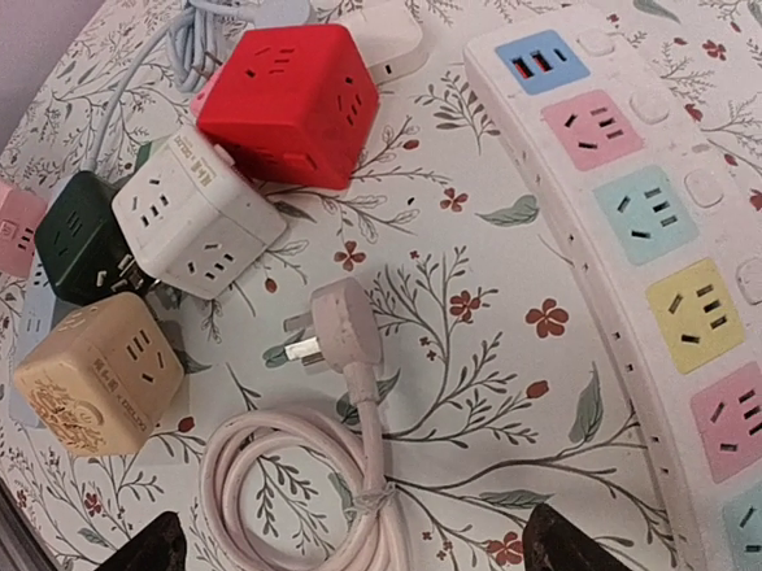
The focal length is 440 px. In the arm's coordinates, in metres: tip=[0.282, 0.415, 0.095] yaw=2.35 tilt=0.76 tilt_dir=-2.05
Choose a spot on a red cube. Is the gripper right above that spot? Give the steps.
Red cube: pixel (290, 107)
Going straight down, the gripper lands at: (411, 491)
Error right in the picture: about -0.029 m
Error up in the picture: about 0.149 m
Picture right, in the arm's axes = (cos(yaw), sin(yaw)) = (cos(2.35), sin(2.35)) = (-0.703, 0.711)
Picture up, in the arm's axes = (-sin(yaw), cos(yaw)) = (-0.711, -0.703)
Move = error right * picture right + error up * picture up = -0.029 * (-0.703, 0.711) + 0.149 * (-0.711, -0.703) = (-0.086, -0.125) m
Goal = tip + move = (0.282, 0.415) + (-0.086, -0.125) = (0.196, 0.290) m
Length of the move = sqrt((-0.086)^2 + (-0.125)^2) = 0.152 m
Lined up (within 0.02 m)? 0.152 >= 0.02, so no
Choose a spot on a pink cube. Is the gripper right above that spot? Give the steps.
Pink cube: pixel (4, 217)
Going straight down, the gripper lands at: (411, 491)
Error right in the picture: about -0.265 m
Error up in the picture: about 0.163 m
Picture right, in the arm's axes = (cos(yaw), sin(yaw)) = (cos(2.35), sin(2.35)) = (-0.703, 0.711)
Picture up, in the arm's axes = (-sin(yaw), cos(yaw)) = (-0.711, -0.703)
Move = error right * picture right + error up * picture up = -0.265 * (-0.703, 0.711) + 0.163 * (-0.711, -0.703) = (0.070, -0.303) m
Goal = tip + move = (0.282, 0.415) + (0.070, -0.303) = (0.352, 0.112) m
Length of the move = sqrt(0.070^2 + (-0.303)^2) = 0.311 m
Lined up (within 0.02 m)? 0.311 >= 0.02, so no
